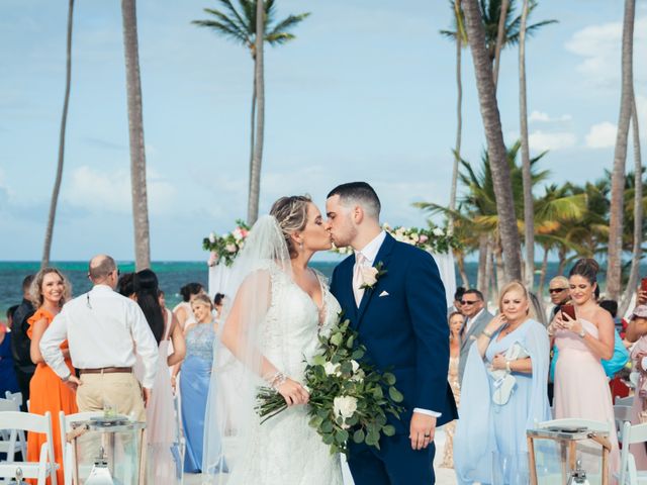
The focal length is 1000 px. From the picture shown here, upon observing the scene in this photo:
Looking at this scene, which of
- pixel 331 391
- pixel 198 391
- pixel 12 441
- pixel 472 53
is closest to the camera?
pixel 331 391

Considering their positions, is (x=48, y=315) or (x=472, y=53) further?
(x=472, y=53)

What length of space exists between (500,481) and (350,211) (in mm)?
1852

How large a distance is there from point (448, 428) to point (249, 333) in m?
5.71

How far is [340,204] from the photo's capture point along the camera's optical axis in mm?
4957

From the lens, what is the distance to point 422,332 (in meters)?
4.76

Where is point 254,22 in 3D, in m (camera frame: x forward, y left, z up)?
(38.28, 2.64, 8.40)

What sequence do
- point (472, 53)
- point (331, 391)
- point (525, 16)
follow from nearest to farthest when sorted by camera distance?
point (331, 391) → point (472, 53) → point (525, 16)

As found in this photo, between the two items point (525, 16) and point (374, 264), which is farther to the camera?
point (525, 16)

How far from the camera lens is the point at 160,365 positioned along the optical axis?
802 centimetres

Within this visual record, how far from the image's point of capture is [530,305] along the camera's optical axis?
300 inches

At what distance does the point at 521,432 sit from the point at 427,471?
2812mm

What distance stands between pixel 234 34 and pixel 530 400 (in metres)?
33.6

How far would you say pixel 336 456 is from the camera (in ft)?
16.9

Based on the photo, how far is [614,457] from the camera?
7.21 meters

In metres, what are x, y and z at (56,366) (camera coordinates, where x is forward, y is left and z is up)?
(7.37, 1.96, -0.91)

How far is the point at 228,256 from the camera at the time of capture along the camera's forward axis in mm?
15539

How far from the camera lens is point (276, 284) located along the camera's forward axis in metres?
5.05

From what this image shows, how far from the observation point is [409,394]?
4.85 meters

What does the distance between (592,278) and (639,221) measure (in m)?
18.1

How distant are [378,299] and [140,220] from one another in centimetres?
1125

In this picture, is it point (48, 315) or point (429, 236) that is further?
point (429, 236)

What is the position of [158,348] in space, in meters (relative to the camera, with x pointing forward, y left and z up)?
(7.86, 1.30, -0.83)
